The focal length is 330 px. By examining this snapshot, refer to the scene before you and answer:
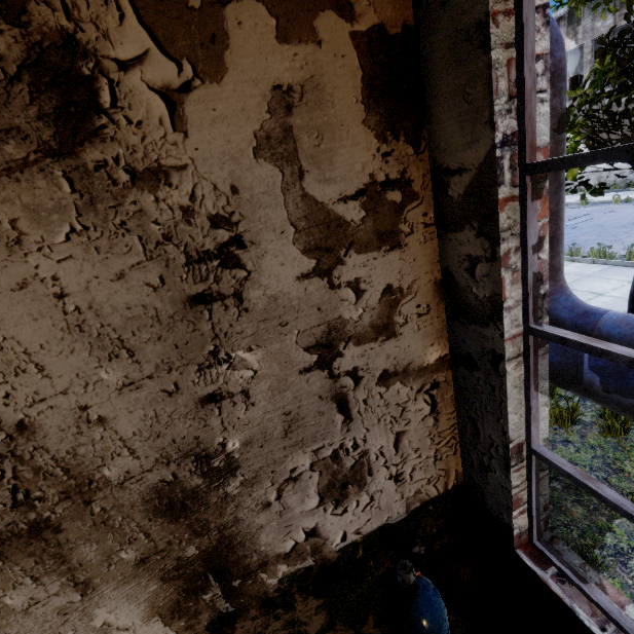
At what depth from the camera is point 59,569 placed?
5.50ft

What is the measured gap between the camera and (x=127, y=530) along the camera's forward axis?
1.74 m

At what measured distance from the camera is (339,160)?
1.62 m

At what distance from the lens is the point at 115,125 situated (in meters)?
1.29

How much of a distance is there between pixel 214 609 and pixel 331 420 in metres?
1.40

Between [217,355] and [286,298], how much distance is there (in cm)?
45

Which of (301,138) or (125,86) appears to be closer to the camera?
(125,86)

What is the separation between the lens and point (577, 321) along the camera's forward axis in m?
4.57

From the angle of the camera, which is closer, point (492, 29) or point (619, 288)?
point (492, 29)

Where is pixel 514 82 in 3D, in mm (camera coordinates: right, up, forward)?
(805, 956, 1336)

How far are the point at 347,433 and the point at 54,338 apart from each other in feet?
5.26

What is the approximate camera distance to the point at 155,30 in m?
1.25

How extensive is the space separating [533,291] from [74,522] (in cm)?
254

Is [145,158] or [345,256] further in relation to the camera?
[345,256]

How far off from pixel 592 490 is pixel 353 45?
242 cm

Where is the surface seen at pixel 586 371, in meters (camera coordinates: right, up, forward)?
(2.91, -0.59, 3.59)

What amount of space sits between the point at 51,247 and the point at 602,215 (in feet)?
63.2

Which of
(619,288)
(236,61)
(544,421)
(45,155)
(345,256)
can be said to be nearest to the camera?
(45,155)

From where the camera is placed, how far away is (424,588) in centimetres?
172

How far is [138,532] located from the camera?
177 centimetres

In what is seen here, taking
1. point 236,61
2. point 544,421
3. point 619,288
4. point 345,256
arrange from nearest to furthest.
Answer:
point 236,61 < point 345,256 < point 544,421 < point 619,288

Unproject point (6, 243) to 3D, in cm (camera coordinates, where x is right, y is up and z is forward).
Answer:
(-122, 29, 127)

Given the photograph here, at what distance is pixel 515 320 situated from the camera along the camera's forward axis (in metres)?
1.68
